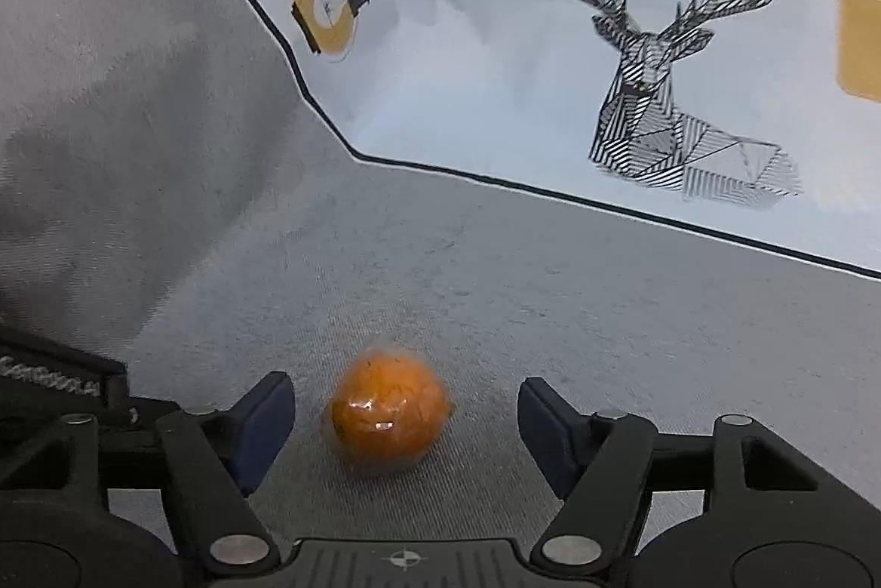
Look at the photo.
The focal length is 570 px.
From the camera, how far is the plastic-wrapped orange?
17.6 centimetres or so.
Judging by the image, how wide do you think the plastic-wrapped orange is?
The plastic-wrapped orange: about 3.8 centimetres.
